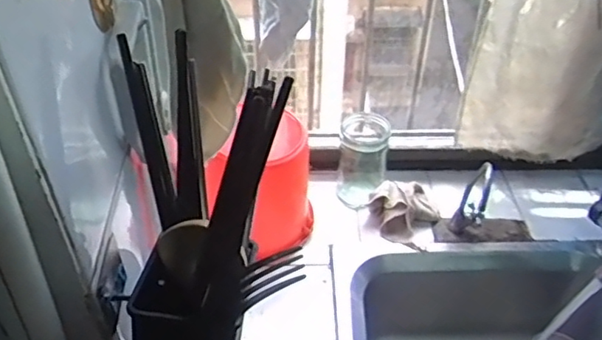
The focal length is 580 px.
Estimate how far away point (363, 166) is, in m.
1.006
